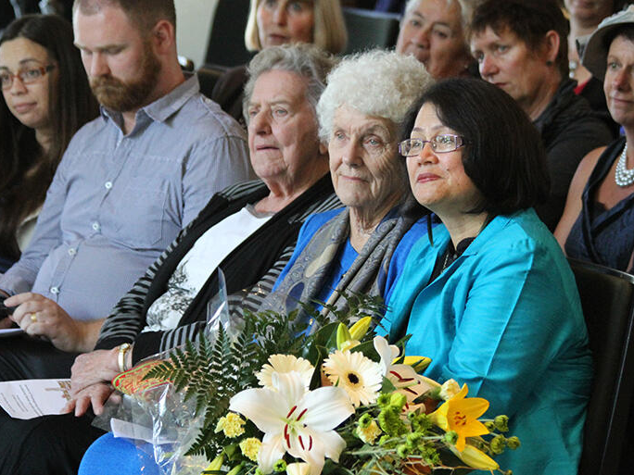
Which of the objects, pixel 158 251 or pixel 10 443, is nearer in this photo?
pixel 10 443

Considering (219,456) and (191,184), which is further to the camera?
(191,184)

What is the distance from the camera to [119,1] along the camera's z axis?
578 centimetres

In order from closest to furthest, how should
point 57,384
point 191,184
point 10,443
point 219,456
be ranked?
point 219,456 < point 10,443 < point 57,384 < point 191,184

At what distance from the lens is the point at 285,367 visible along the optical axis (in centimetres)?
245

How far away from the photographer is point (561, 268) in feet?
9.68

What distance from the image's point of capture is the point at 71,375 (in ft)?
15.3

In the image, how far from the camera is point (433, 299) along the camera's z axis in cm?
324

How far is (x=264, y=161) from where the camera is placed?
4843 millimetres

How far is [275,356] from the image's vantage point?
8.06ft

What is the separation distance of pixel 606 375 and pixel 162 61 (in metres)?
3.29

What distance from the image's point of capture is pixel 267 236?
4718 mm

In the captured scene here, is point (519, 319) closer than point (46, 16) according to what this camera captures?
Yes

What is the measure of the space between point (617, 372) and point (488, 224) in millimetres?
395

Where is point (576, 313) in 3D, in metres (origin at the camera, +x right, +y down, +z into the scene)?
(0.44, 0.13, 2.95)

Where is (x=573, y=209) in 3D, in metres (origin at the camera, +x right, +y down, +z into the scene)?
(0.77, -0.08, 5.21)

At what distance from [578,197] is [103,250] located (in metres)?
1.54

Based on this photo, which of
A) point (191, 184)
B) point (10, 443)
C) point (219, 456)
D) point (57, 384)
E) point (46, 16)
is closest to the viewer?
point (219, 456)

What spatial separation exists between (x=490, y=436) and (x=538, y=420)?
12 centimetres

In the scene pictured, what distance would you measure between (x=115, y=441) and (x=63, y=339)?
1.79 meters

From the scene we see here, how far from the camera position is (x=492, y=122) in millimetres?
3151

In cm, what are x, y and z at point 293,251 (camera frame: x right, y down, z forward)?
(-6, 4, 452)

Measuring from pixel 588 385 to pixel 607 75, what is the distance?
208cm
